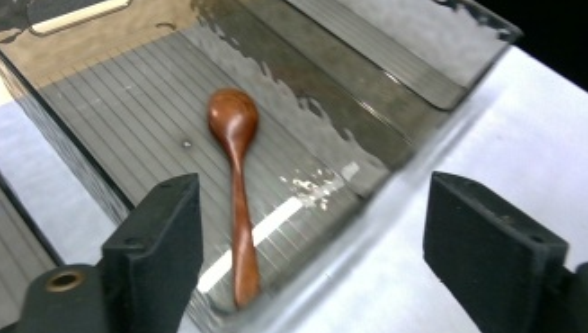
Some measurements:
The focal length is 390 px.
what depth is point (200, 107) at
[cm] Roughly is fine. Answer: Approximately 32 centimeters
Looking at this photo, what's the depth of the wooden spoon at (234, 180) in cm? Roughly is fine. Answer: Approximately 28 centimeters
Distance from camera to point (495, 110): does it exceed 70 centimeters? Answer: No
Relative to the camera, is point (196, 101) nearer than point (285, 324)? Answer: No
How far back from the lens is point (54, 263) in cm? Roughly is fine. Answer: Approximately 23 centimeters
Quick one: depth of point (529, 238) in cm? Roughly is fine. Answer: Approximately 7 centimeters
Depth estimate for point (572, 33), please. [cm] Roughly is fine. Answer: Approximately 64 centimeters
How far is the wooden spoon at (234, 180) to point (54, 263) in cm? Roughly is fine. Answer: Approximately 12 centimeters
